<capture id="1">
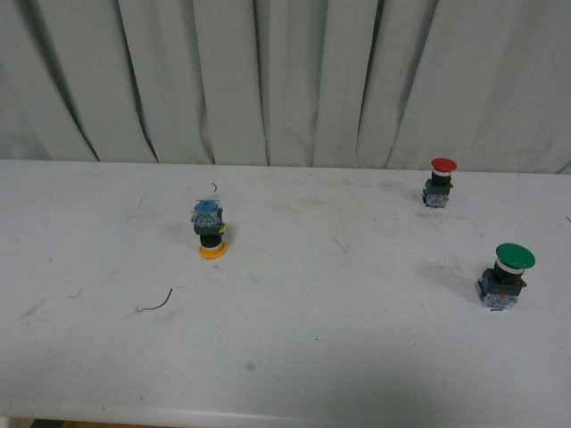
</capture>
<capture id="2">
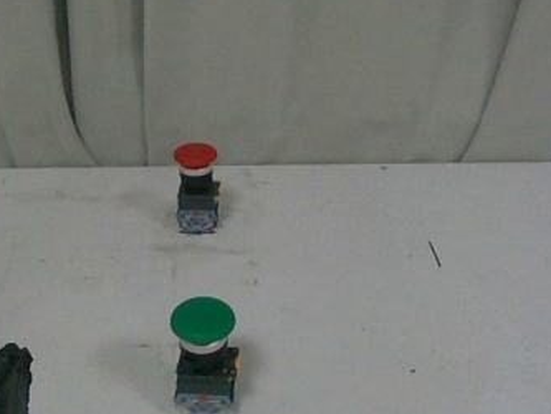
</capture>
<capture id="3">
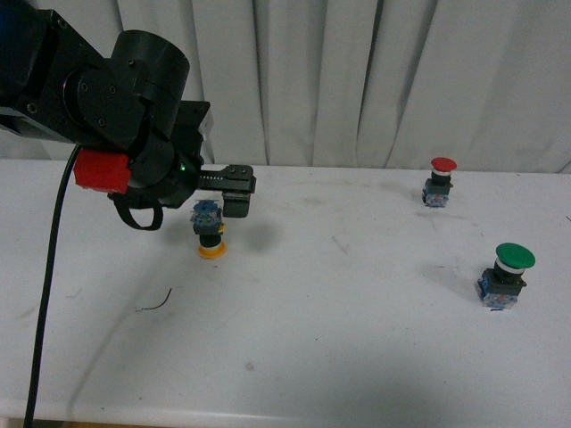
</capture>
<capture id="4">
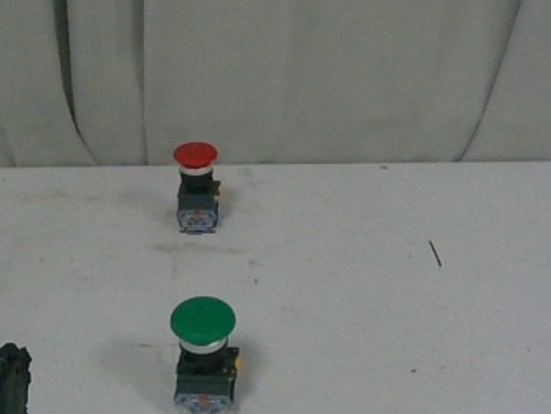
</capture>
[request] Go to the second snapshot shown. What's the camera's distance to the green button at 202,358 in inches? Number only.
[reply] 15.1
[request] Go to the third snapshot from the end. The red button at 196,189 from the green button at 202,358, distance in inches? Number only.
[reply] 8.5
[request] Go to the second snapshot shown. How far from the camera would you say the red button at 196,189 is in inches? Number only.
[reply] 22.5
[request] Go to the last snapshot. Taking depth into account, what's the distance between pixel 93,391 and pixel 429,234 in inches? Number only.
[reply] 12.9
